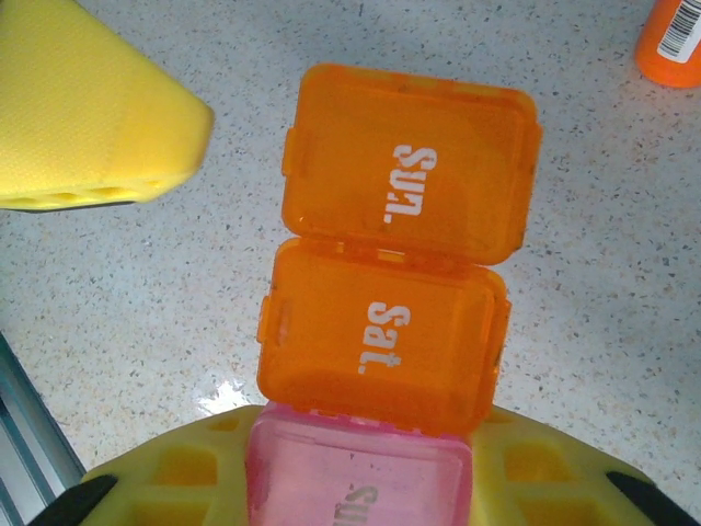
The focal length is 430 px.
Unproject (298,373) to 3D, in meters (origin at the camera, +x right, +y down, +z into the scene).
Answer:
(-0.009, 0.018, 0.072)

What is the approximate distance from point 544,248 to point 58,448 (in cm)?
35.7

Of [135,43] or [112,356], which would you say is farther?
[135,43]

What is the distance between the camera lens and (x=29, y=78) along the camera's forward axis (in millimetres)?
91

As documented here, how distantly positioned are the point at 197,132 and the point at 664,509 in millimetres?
100

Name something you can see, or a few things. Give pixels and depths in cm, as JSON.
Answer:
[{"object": "box", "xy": [389, 274], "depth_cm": 7.0}]

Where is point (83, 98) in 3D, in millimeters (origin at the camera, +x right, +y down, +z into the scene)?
(-58, -36, 91)

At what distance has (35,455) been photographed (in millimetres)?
307

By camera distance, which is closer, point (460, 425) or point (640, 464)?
point (460, 425)

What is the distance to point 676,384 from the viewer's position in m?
0.215

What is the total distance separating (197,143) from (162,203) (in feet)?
0.892

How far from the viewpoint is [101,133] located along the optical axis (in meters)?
0.091

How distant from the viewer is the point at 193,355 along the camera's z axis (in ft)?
0.963

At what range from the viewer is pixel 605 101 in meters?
0.261

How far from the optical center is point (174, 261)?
0.318 meters

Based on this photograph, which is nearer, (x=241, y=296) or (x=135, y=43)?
(x=241, y=296)

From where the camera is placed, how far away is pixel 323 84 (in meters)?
0.070

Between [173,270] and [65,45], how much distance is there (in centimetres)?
24.1
